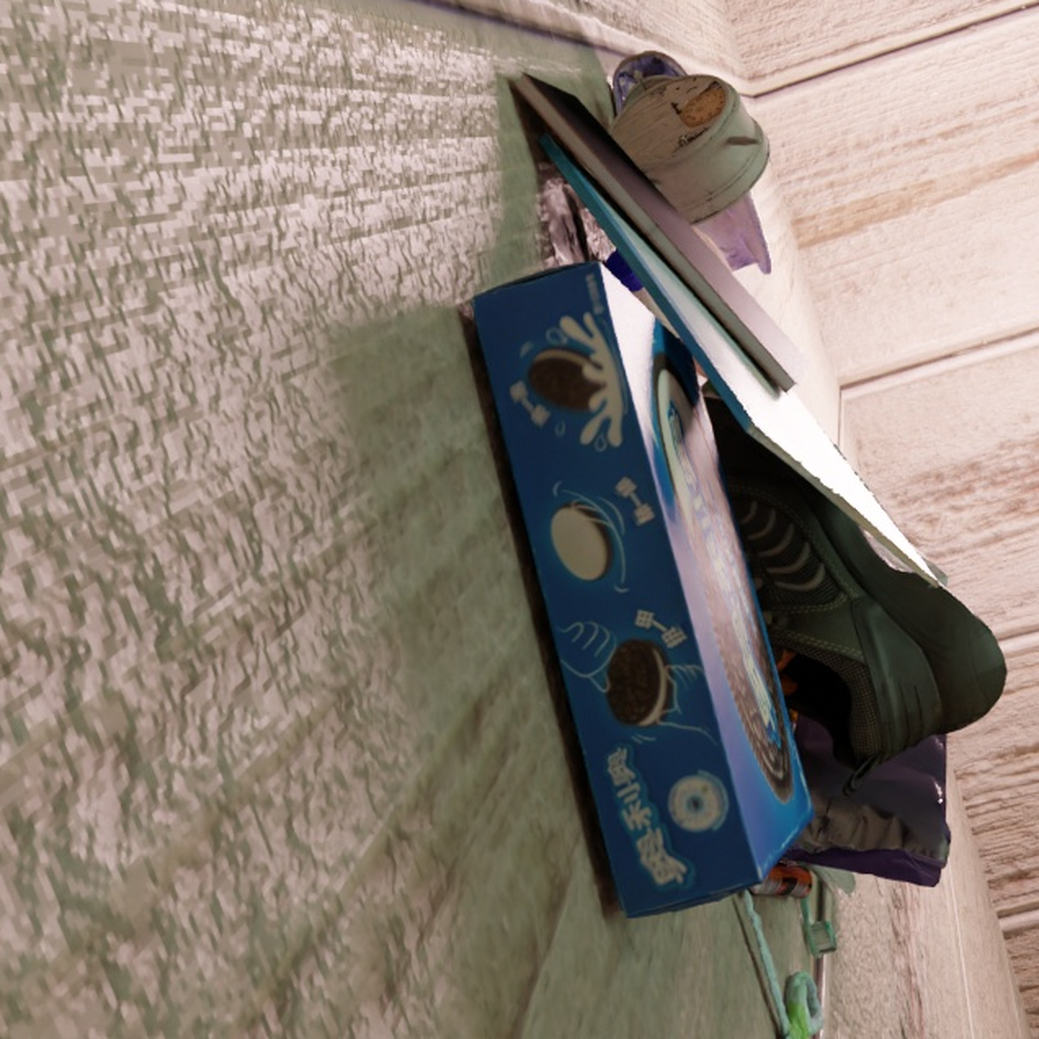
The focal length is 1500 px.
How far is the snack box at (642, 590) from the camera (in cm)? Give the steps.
Edge pixels: (564, 267), (725, 896)
Physical span ≈ 27.3 cm
Span in the image = √((725 - 564)² + (896 - 267)²) = 649 px
Distance from the camera = focal length × physical span / span in the image = 1500 × 27.3 / 649 = 63.1 cm
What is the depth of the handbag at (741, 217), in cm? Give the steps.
Edge pixels: (632, 54), (744, 268)
Physical span ≈ 17.9 cm
Span in the image = √((744 - 632)² + (268 - 54)²) = 242 px
Distance from the camera = focal length × physical span / span in the image = 1500 × 17.9 / 242 = 111.0 cm
